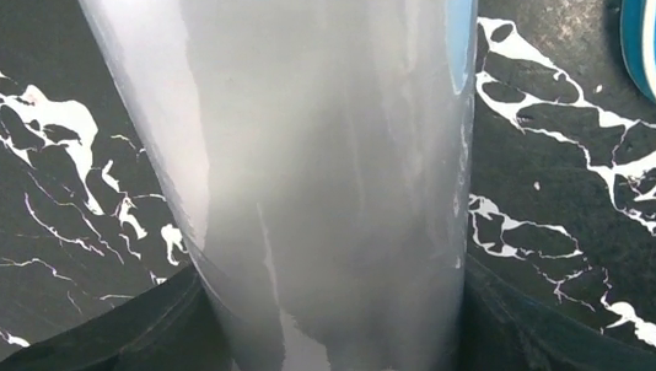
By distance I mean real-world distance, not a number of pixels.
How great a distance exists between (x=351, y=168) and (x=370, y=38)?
0.018 meters

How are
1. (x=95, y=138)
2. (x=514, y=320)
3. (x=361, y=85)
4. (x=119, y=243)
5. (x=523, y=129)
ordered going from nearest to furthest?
(x=361, y=85) → (x=514, y=320) → (x=523, y=129) → (x=95, y=138) → (x=119, y=243)

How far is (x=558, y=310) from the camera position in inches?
8.35

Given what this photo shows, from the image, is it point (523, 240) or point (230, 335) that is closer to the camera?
point (230, 335)

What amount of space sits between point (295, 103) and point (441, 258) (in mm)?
42

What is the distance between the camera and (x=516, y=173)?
189mm

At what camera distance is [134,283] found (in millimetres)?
240

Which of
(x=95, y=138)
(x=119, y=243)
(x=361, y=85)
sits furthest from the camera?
(x=119, y=243)

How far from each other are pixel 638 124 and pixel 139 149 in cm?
18.1

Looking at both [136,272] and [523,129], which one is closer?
[523,129]

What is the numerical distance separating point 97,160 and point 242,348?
14.0cm

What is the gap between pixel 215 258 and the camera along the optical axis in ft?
0.287

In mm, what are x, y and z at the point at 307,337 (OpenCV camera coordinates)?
(-3, 27, 94)

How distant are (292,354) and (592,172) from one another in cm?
13.7

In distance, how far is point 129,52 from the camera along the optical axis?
0.070 meters

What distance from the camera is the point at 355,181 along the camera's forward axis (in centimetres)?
7.6

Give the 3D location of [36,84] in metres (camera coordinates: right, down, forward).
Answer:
(-0.109, -0.038, 0.203)

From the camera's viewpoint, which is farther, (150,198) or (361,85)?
(150,198)

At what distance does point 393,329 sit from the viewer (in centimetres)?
9.5

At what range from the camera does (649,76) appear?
0.149 metres

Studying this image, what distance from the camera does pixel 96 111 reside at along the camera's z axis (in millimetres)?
204

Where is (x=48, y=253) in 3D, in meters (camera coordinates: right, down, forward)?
(-0.124, 0.030, 0.240)
